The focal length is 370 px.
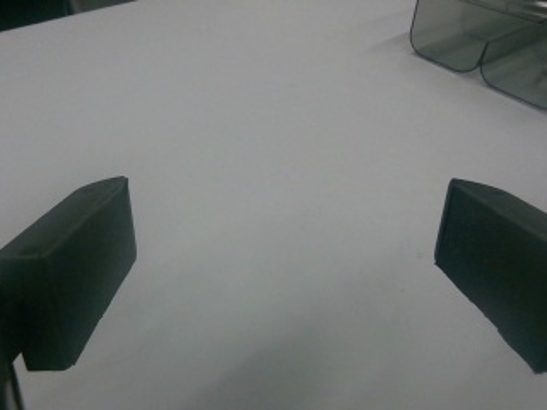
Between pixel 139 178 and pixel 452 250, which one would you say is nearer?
pixel 452 250

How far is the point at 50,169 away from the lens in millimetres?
194

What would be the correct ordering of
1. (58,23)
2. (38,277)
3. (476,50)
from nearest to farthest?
(38,277) → (476,50) → (58,23)

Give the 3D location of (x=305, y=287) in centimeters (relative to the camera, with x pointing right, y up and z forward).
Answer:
(1.2, -3.2, 14.3)

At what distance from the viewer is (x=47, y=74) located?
0.27 meters

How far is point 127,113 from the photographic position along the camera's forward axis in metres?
0.23

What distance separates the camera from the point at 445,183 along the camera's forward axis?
0.611 ft

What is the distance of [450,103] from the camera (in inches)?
9.46

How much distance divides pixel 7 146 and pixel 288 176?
0.16m

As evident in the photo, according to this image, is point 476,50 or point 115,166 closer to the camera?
point 115,166

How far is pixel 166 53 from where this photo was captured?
0.30 meters

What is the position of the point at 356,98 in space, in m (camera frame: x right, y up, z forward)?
(0.054, 0.070, 0.246)

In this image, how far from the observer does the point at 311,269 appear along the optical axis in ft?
0.49

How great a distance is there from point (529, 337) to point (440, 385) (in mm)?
55

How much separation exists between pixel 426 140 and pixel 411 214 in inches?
2.44

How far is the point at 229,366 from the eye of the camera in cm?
12.1

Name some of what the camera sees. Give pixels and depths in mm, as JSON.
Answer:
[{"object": "box", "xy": [522, 52], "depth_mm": 227}]

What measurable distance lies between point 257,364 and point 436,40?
257 mm
